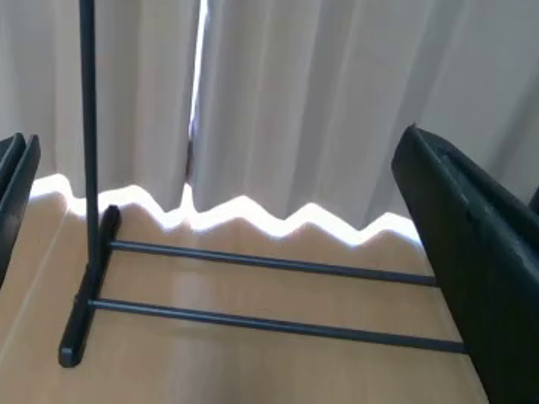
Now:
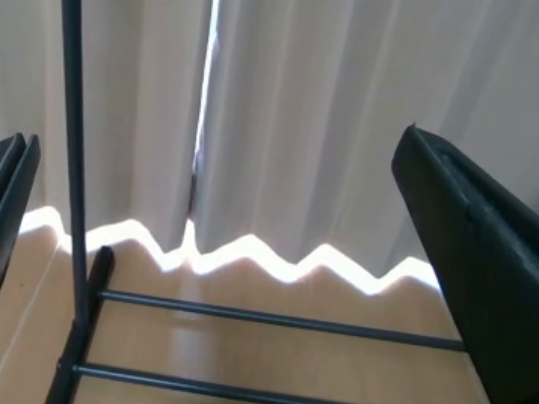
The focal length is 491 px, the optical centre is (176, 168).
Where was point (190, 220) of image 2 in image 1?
[188, 185]
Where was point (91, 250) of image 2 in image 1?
[101, 207]
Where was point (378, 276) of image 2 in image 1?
[359, 229]
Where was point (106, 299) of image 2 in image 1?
[114, 249]
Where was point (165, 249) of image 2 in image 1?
[166, 209]
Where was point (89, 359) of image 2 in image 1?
[102, 296]
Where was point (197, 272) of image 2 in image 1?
[195, 228]
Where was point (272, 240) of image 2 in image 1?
[262, 200]
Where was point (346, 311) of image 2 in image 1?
[330, 257]
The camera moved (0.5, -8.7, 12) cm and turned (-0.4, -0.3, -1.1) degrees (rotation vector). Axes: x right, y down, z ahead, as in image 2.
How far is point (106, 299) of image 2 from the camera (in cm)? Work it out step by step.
In image 1: (114, 249)
Lens distortion: small
Corrected for the turn = (114, 249) rotated by (0.4, 0.3, 1.1) degrees = (115, 244)
Shift in y = 244 - 299 = -55 px
Pixels from centre = 244 - 168 = 76 px
Depth = (focal length * move down - pixels from centre * move ahead) / shift = (491 * (-8.7) - 76 * 12) / (-55) = (-4271.7 - 912) / (-55) = -5183.7 / (-55) = 94.2 cm
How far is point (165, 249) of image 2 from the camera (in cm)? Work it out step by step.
In image 1: (166, 209)
Lens distortion: small
Corrected for the turn = (166, 209) rotated by (0.4, 0.3, 1.1) degrees = (168, 205)
Shift in y = 205 - 249 = -44 px
Pixels from centre = 205 - 168 = 37 px
Depth = (focal length * move down - pixels from centre * move ahead) / shift = (491 * (-8.7) - 37 * 12) / (-44) = (-4271.7 - 444) / (-44) = -4715.7 / (-44) = 107.2 cm
